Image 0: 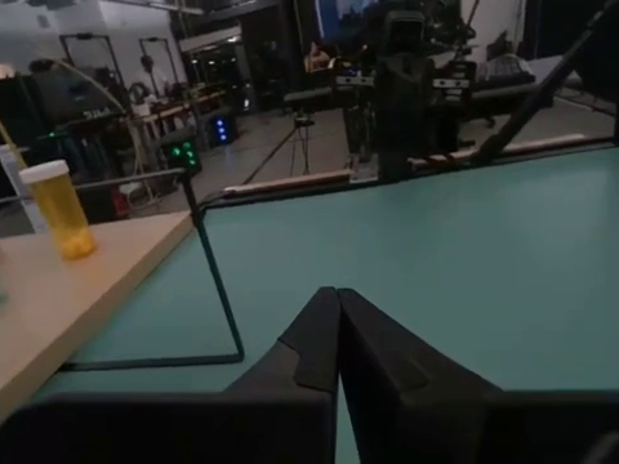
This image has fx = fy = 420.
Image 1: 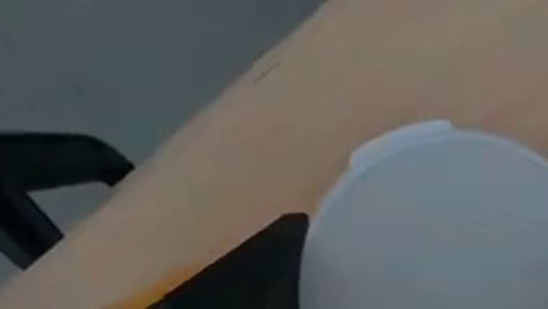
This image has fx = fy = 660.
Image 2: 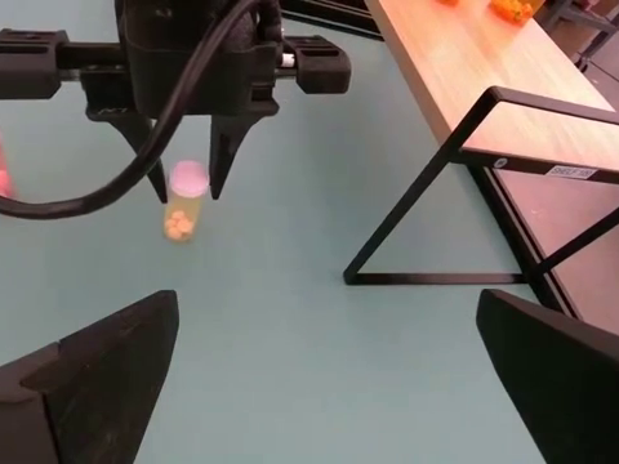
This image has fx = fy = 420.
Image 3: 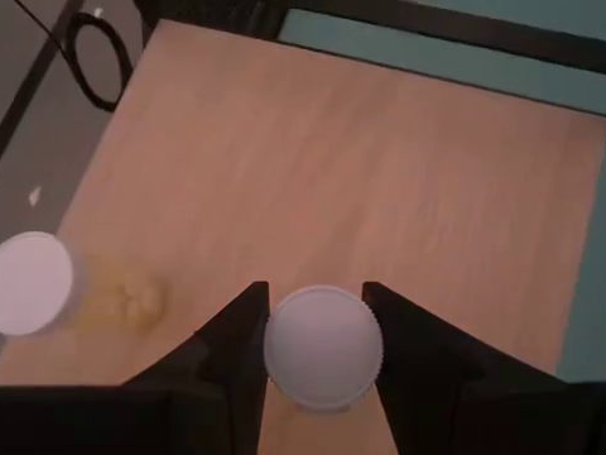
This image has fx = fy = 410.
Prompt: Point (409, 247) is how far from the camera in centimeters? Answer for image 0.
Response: around 50.5 centimeters

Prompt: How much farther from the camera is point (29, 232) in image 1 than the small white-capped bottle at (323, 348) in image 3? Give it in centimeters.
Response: 21.3 centimeters

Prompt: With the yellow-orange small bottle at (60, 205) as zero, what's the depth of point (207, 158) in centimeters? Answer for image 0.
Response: around 493.4 centimeters

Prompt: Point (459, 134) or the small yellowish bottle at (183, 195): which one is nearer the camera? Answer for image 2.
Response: point (459, 134)

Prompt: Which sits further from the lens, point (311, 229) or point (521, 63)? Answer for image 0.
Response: point (521, 63)

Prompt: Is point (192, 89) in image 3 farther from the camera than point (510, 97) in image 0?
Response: no

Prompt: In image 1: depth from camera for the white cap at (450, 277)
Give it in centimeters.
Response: around 9.4 centimeters

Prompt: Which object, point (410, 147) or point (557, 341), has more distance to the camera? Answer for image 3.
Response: point (410, 147)

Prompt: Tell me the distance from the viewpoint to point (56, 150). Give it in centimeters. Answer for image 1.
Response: around 37.0 centimeters

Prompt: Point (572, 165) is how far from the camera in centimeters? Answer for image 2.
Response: around 26.2 centimeters

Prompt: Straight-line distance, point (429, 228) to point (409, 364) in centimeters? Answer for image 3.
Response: around 8.2 centimeters

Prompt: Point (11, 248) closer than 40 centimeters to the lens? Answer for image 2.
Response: yes

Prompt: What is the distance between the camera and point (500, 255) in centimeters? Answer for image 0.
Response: around 44.7 centimeters

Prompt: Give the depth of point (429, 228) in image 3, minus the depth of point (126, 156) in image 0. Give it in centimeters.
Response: -453.9 centimeters

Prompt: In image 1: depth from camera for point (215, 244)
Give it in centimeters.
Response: around 16.9 centimeters

